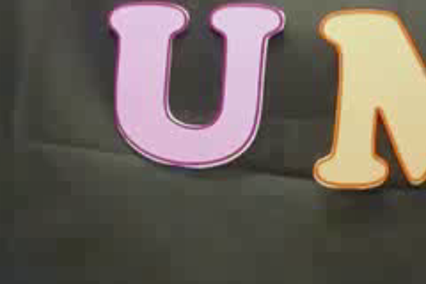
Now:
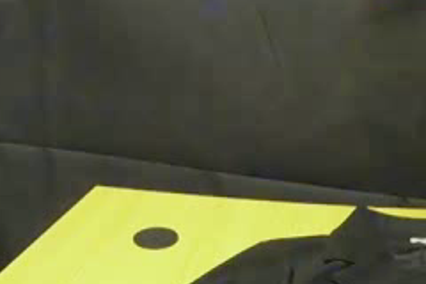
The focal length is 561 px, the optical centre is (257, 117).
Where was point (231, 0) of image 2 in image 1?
[196, 193]
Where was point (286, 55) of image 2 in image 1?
[244, 248]
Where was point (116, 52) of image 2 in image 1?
[79, 228]
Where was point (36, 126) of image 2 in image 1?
out of view
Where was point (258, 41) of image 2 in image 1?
[217, 232]
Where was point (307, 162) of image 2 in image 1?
out of view
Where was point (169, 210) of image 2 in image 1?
out of view
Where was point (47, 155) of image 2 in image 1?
out of view
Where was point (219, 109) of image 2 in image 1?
out of view
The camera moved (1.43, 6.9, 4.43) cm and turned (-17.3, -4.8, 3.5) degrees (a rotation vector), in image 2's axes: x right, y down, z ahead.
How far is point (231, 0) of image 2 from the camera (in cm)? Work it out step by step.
In image 1: (196, 193)
Lens distortion: too large to triangulate
Depth by eye ≈ 81.2 cm
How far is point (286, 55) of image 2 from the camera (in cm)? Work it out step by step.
In image 1: (244, 248)
Lens distortion: too large to triangulate
Depth by eye ≈ 81.2 cm
